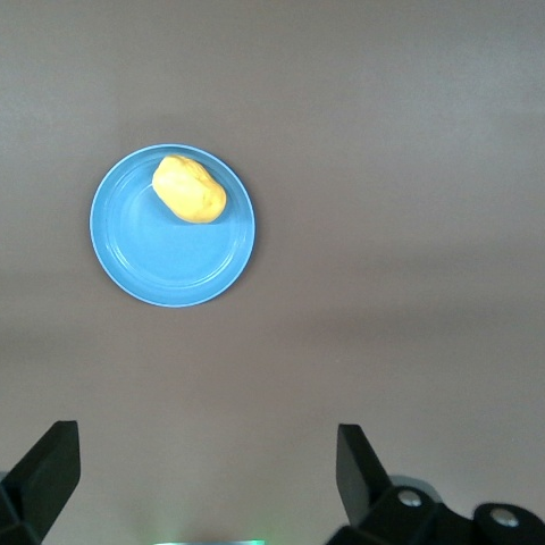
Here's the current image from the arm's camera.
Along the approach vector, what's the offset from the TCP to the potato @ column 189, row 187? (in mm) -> 344 millimetres
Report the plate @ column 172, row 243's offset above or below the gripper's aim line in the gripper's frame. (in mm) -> 53 millimetres up
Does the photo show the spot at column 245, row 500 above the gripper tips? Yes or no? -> no
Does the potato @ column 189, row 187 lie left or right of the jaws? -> left
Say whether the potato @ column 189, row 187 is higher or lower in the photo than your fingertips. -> higher
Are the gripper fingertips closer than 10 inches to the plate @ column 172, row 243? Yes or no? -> no
